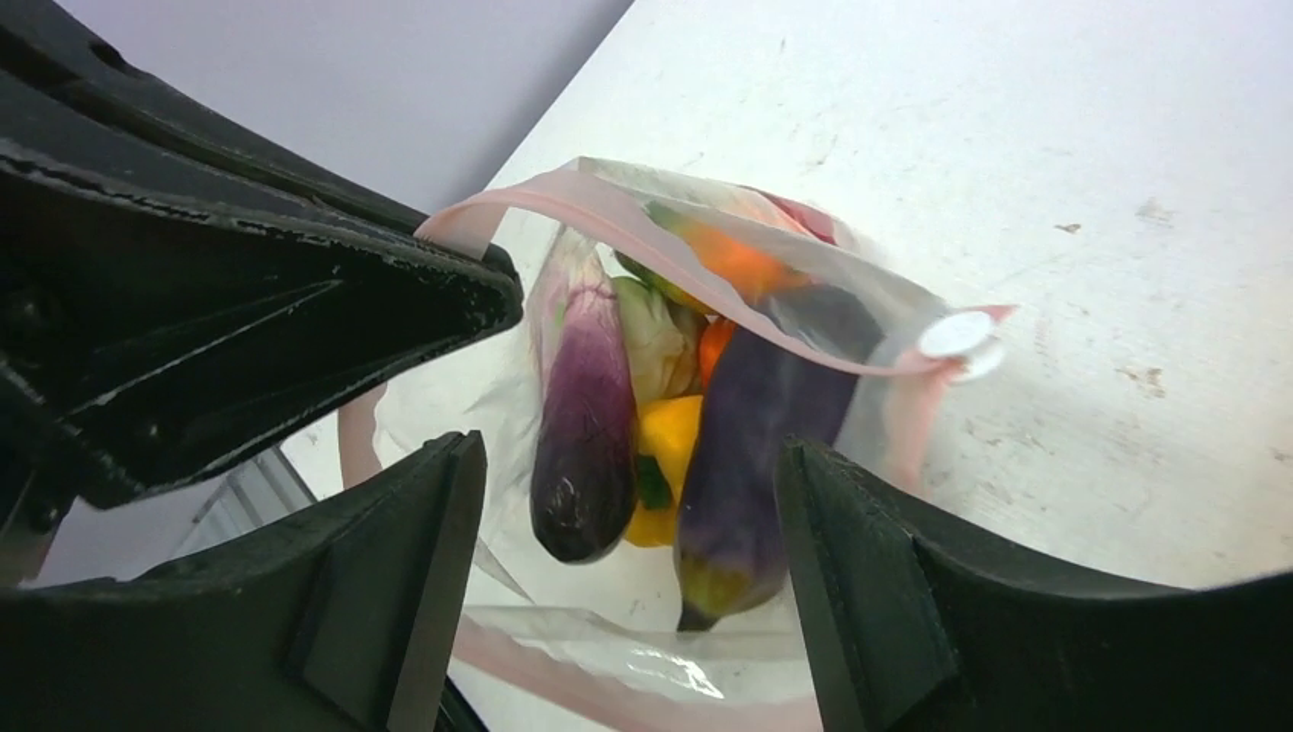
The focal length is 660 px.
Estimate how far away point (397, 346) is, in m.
0.13
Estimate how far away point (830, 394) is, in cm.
23.3
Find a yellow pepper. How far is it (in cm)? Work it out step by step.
Pixel: (671, 415)
Edges: (653, 546), (671, 399)
Size in pixels = √((671 - 653)² + (546 - 399)²) = 148 px
Physical size ≈ 6.6 cm
Distance from the camera = focal length · physical size / size in pixels = 660 · 6.6 / 148 = 29.4 cm
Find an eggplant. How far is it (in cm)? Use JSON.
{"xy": [778, 397], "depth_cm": 23.6}
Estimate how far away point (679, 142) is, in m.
0.53
